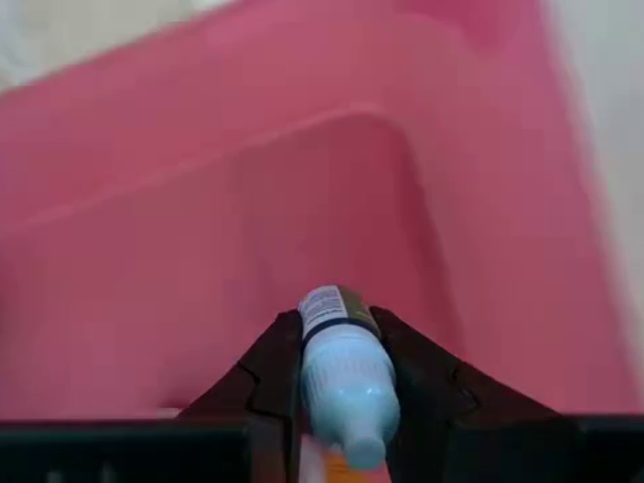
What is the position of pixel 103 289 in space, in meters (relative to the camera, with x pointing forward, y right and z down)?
(0.135, -0.071, 0.015)

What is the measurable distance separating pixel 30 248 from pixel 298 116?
0.098 m

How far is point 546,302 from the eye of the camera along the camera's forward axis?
0.127 meters

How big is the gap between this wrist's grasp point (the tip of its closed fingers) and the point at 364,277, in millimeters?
26

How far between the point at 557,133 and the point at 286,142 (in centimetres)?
7.6

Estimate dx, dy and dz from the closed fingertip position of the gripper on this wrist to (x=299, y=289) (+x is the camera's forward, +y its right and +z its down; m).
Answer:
(0.023, -0.009, -0.006)

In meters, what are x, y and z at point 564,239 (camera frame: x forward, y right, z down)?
(0.124, 0.066, 0.000)

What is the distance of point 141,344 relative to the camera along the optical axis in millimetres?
137

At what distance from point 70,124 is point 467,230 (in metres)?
0.125

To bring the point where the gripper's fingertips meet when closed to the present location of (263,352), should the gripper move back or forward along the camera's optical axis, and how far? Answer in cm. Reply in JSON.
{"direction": "back", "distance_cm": 3.1}

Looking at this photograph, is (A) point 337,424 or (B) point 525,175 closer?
(A) point 337,424

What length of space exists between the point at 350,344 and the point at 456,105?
0.258 feet

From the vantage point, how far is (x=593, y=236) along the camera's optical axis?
0.411ft

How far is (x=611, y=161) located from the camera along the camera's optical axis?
124 mm

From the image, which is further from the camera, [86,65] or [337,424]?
[86,65]

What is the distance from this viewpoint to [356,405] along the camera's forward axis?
0.069 metres

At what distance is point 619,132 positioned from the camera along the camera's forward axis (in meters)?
0.123

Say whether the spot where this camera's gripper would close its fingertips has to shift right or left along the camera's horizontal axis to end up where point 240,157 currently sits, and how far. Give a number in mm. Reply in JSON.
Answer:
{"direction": "left", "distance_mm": 26}

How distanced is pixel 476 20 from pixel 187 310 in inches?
4.70

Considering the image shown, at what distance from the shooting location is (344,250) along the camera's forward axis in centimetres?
13.1

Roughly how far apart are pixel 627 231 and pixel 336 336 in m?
0.095

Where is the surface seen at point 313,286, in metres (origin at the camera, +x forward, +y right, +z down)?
(0.133, -0.003, 0.014)

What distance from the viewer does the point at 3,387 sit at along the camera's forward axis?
14.1cm

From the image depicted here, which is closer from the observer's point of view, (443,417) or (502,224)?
(443,417)

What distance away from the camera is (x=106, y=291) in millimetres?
135
